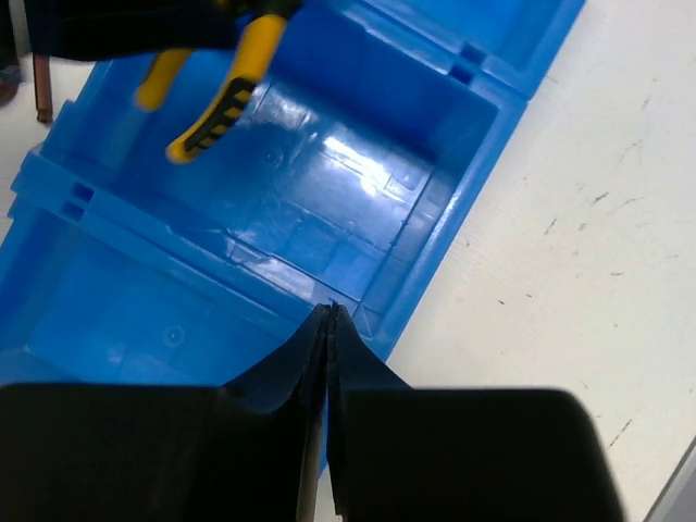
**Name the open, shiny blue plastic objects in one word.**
Bins

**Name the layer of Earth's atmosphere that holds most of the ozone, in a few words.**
The stratosphere

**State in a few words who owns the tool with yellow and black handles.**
Can't tell from the photo

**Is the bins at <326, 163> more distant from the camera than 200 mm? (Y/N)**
Y

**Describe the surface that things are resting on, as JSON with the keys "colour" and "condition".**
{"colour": "off-white", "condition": "scuffed with small dark marks"}

